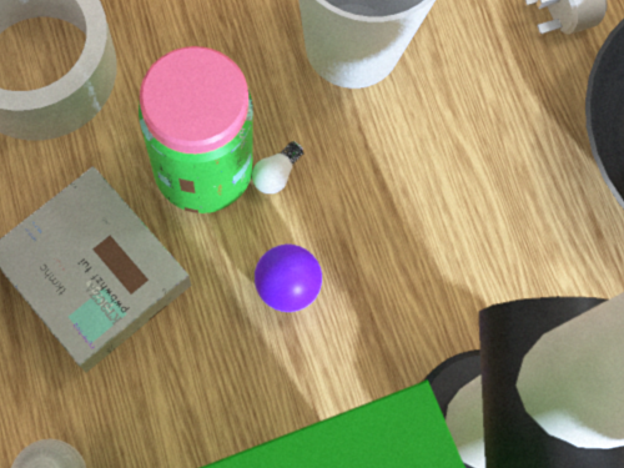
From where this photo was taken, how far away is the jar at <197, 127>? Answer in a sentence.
Measured from the camera, the jar at <197, 127> is 51.8 cm away.
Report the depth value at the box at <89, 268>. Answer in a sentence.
The estimated depth of the box at <89, 268> from the camera is 58.2 cm.
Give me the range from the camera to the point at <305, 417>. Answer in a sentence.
The depth of the point at <305, 417> is 59.3 cm.
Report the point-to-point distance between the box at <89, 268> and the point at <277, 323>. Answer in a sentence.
The segment joining the box at <89, 268> and the point at <277, 323> has a length of 11.7 cm.
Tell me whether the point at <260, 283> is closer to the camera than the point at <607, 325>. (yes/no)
no
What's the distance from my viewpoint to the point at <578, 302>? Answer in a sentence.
Looking through the camera, the point at <578, 302> is about 42.0 cm away.
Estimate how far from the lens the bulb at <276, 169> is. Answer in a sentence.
The distance between the lens and the bulb at <276, 169> is 61.2 cm.
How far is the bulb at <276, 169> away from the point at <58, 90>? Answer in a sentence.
Measured in 3D, the distance from the bulb at <276, 169> to the point at <58, 90> is 13.9 cm.
